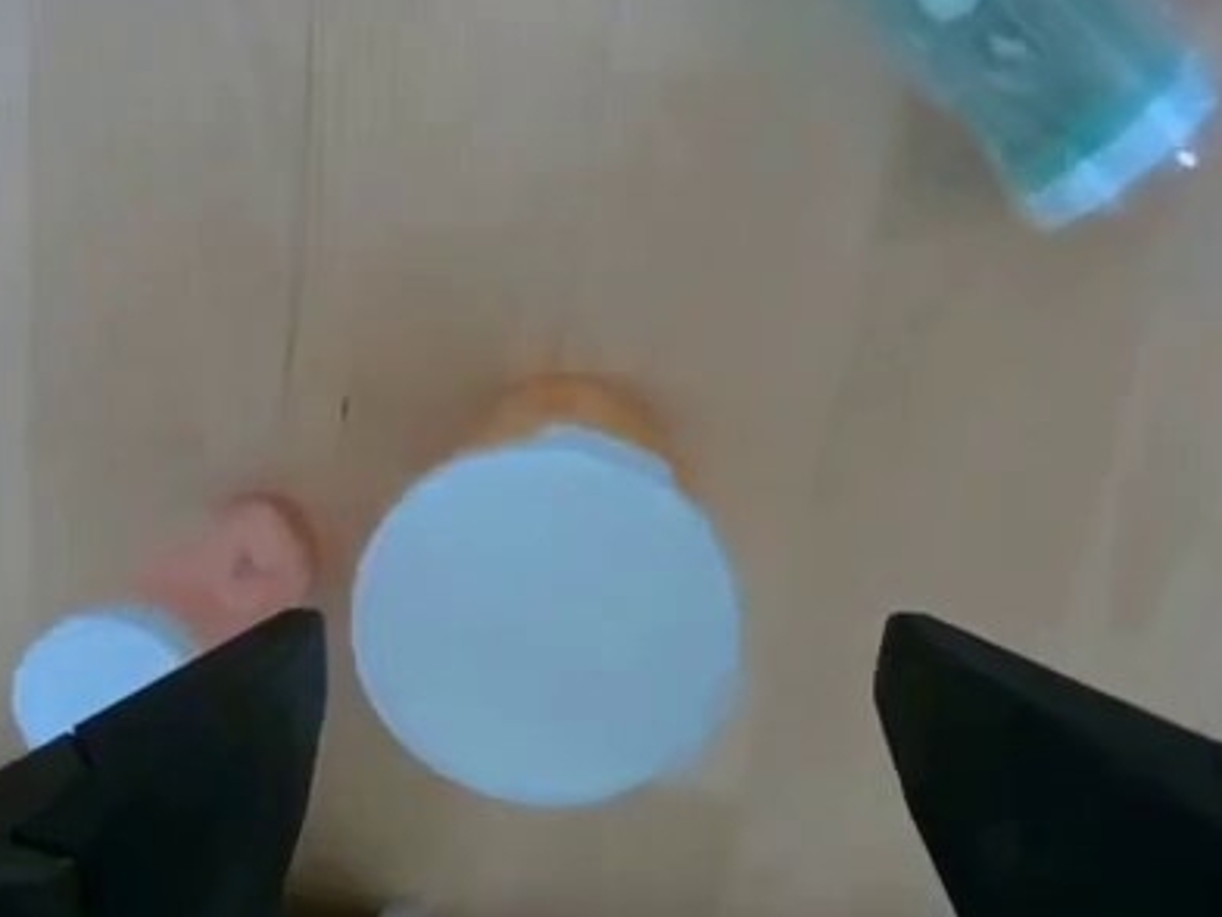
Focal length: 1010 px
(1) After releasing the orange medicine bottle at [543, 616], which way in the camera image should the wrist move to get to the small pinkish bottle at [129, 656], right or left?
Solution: left
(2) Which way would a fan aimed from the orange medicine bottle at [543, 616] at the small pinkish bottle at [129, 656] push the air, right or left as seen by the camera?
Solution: left
